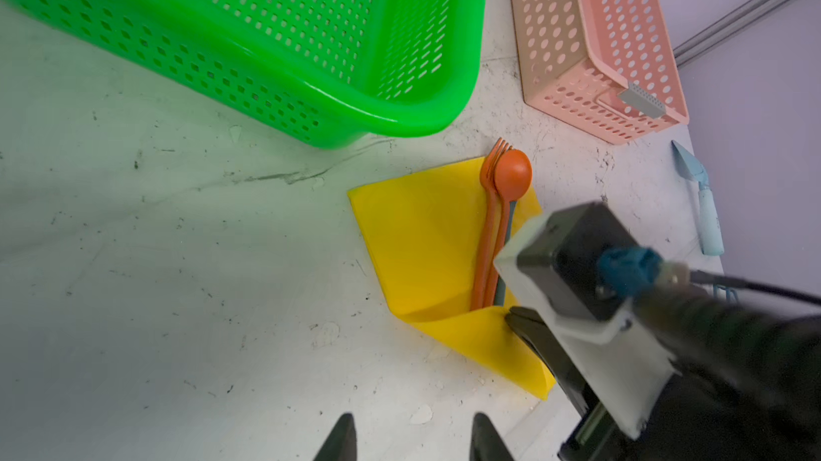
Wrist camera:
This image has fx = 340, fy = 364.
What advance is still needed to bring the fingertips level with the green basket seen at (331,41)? 23.3 centimetres
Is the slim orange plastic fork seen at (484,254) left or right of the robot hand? right
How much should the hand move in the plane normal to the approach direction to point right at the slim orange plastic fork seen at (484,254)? right: 5.8 centimetres / down: 4.6 centimetres
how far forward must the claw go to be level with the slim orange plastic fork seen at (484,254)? 18.5 centimetres
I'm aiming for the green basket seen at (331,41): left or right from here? left
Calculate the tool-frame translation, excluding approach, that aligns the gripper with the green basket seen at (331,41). left: 6.2 centimetres / up: 10.1 centimetres
